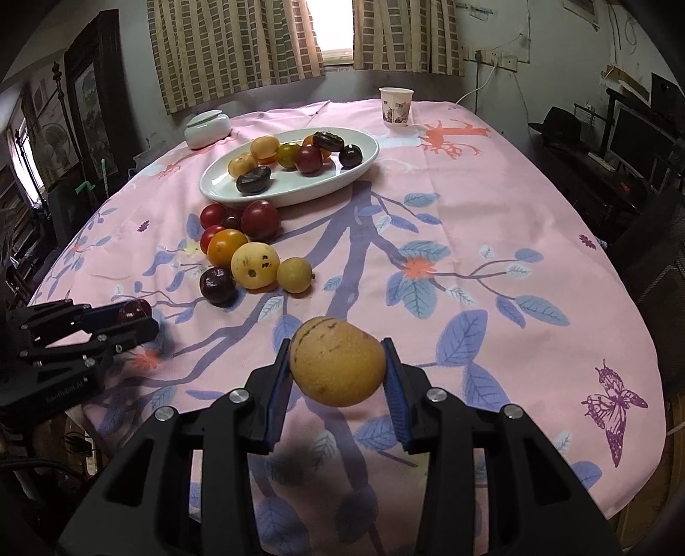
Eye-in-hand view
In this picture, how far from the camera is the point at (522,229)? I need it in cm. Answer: 21.6cm
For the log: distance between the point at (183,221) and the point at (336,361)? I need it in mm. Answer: 319mm
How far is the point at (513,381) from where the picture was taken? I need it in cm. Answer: 12.4cm
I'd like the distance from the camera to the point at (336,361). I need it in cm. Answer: 8.9cm
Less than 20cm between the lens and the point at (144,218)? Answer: nope
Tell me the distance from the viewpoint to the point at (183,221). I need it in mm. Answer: 304mm
